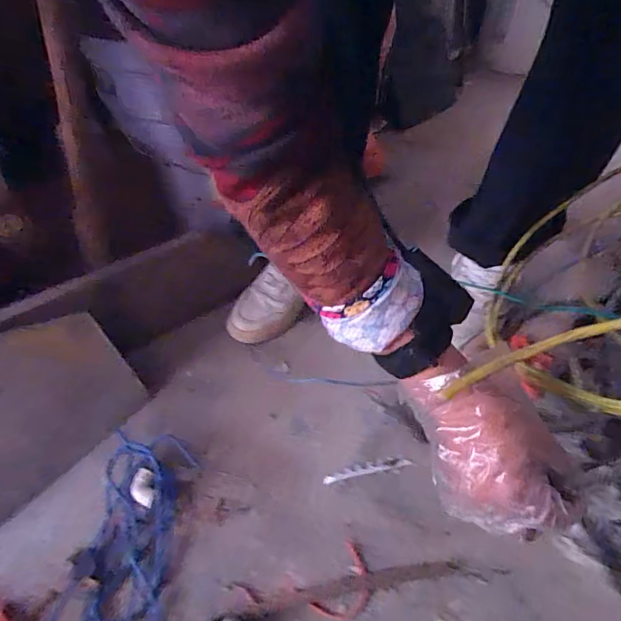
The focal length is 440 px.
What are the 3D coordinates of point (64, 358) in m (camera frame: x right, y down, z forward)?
(-0.282, 0.053, 0.510)

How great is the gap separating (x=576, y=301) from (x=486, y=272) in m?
0.132

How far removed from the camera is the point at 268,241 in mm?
273

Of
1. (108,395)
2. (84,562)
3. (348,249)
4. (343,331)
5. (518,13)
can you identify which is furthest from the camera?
(518,13)

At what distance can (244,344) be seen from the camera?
0.594 meters

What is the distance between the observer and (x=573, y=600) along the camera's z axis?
417 mm

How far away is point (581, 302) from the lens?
0.592m

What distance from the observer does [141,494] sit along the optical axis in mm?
476

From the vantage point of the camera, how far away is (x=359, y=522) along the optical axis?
1.544ft

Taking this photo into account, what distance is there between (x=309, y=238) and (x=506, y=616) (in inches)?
15.47

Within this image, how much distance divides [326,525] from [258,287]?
0.308 metres

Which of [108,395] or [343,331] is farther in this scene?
[108,395]

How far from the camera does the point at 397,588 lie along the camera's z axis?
433mm

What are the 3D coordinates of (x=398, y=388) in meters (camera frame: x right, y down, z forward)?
(0.108, 0.094, 0.544)

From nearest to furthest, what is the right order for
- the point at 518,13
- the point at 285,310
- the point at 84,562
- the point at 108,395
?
the point at 84,562 < the point at 108,395 < the point at 285,310 < the point at 518,13

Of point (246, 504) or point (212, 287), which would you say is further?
point (212, 287)

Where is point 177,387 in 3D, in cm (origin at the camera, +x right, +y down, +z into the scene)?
(-17.4, 9.8, 58.4)

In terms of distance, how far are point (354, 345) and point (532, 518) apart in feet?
0.530

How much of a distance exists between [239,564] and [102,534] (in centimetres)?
14.3

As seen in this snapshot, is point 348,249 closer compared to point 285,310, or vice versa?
point 348,249

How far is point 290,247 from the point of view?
0.898 ft

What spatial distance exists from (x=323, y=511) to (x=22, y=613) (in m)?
0.286

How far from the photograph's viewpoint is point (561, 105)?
45.1 centimetres
